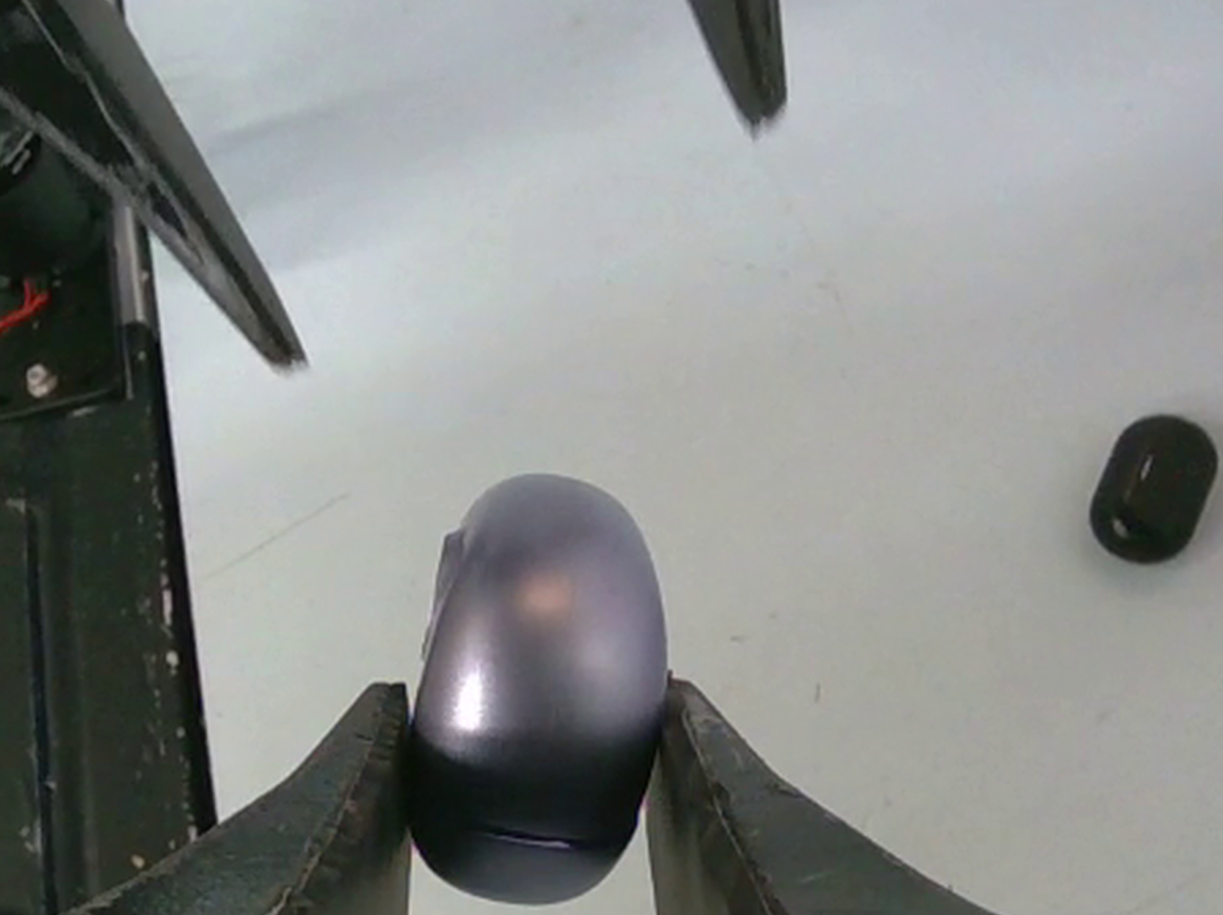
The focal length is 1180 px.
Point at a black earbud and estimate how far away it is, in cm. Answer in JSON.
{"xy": [543, 682], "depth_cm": 12.2}
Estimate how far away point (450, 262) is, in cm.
55.8
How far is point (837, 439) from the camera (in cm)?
50.4
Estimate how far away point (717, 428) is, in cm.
51.1
